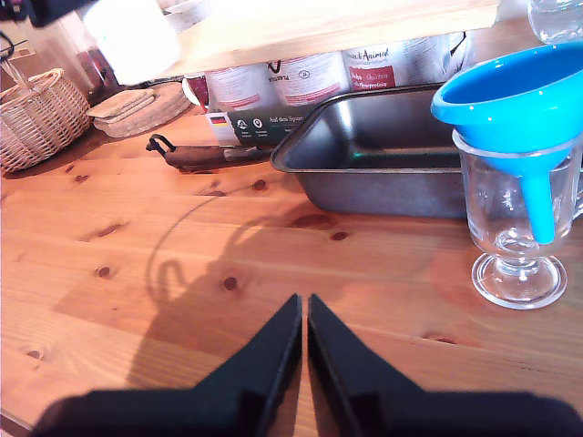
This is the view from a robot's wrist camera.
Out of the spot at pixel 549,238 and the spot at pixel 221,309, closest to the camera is the spot at pixel 549,238.
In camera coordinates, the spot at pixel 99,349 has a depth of 0.34 m.
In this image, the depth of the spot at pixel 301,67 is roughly 0.46 m.
